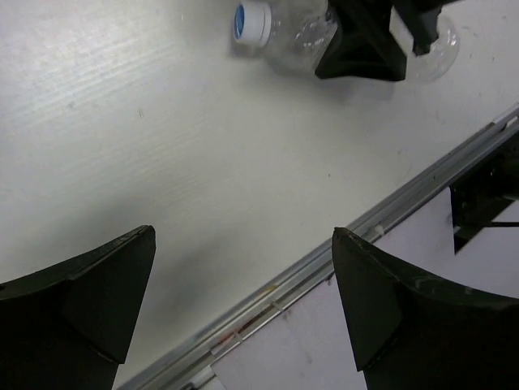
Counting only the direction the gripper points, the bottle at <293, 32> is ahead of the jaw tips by 22.5 centimeters.
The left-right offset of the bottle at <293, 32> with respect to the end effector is 4.1 centimeters to the right.
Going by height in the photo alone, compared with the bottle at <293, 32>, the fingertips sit lower.
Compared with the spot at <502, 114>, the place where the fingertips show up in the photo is lower.
